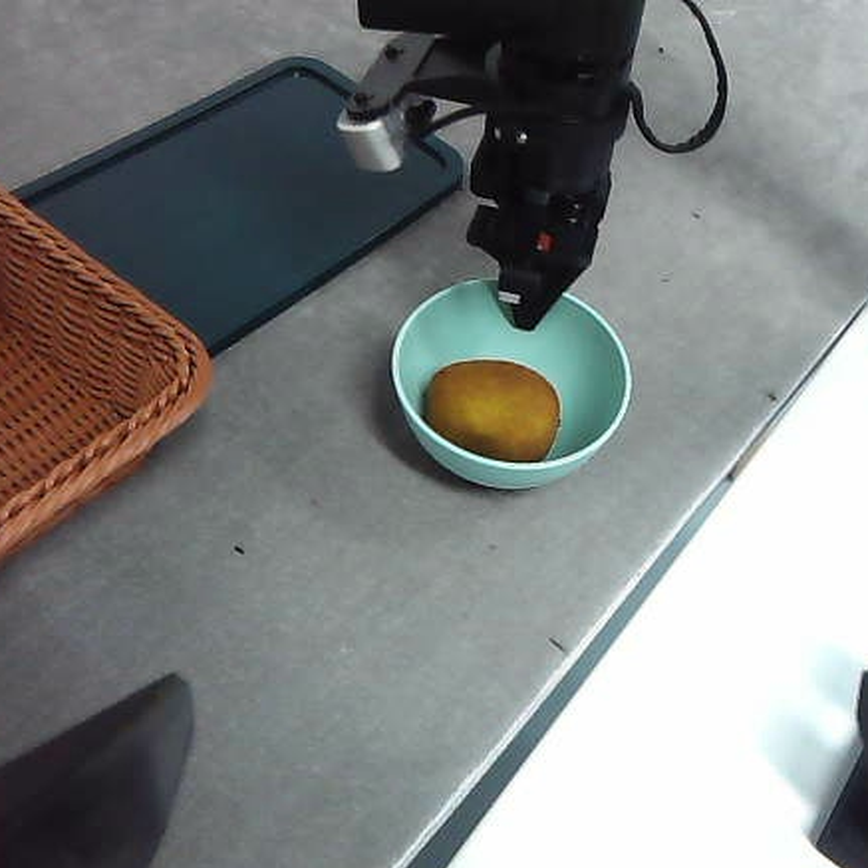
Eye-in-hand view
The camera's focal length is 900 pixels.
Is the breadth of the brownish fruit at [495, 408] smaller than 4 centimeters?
no
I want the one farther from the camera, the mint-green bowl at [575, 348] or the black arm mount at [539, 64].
mint-green bowl
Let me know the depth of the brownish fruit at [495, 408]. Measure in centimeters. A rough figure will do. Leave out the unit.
46
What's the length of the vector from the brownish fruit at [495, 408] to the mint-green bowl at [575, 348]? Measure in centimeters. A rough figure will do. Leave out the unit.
7
